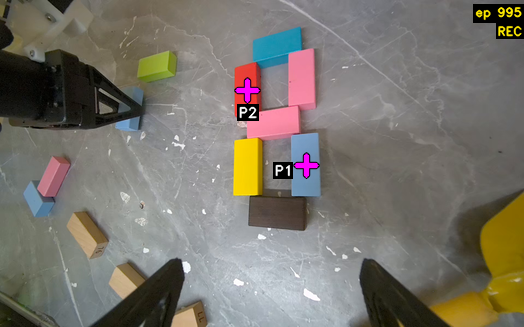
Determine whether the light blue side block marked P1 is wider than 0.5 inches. yes
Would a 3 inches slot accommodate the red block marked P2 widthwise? yes
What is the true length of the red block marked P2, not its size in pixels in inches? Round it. ~2 inches
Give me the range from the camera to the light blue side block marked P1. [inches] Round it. ~7 inches
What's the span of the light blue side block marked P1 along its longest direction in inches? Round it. ~2 inches
